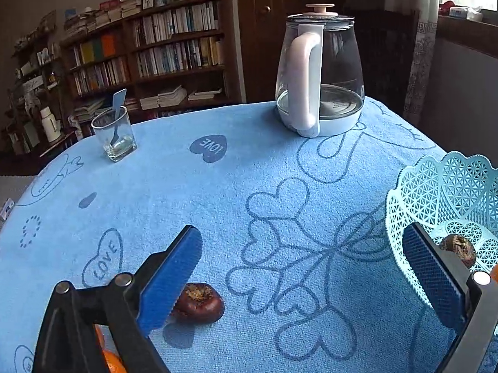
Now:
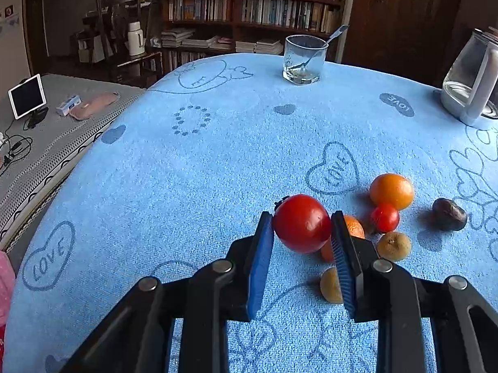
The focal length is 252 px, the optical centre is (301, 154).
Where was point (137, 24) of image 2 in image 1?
[47, 110]
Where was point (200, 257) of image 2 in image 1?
[30, 342]
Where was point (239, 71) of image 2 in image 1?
[74, 163]
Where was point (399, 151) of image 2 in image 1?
[172, 221]
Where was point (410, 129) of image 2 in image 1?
[205, 181]
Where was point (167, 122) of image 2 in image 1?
[17, 237]
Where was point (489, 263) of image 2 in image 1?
[270, 363]
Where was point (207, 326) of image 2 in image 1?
on the gripper
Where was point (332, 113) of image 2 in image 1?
[123, 191]
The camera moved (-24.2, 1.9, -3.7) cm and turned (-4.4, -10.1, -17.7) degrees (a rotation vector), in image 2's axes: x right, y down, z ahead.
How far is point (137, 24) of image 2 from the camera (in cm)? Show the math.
In image 1: (47, 110)
Lens distortion: too large to triangulate
Depth by eye ~ 136.2 cm
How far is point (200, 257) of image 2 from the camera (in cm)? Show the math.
In image 1: (30, 342)
Lens distortion: too large to triangulate
Depth by eye ~ 17.3 cm
